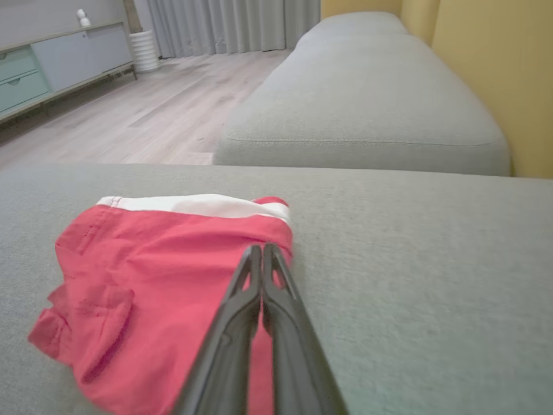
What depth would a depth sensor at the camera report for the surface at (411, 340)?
~6.9 in.
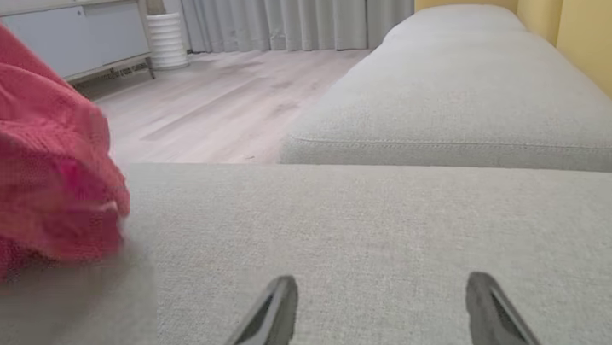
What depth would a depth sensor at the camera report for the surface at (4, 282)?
~11.5 in.
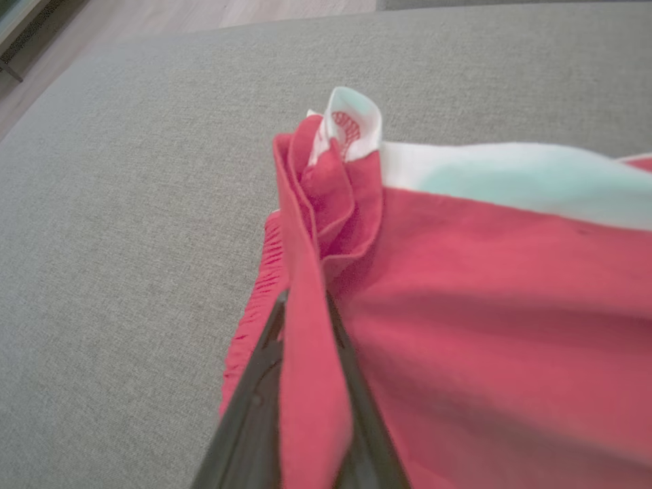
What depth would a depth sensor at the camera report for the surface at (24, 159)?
~13.1 in.
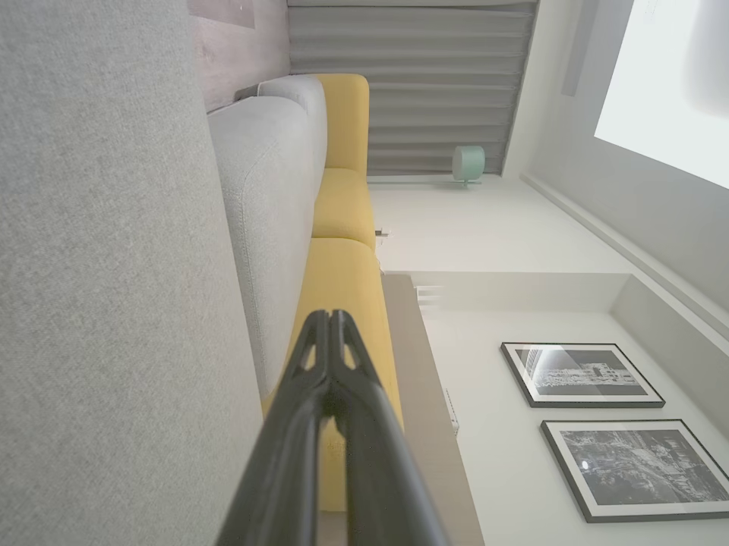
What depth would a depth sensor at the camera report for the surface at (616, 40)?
~114.0 in.
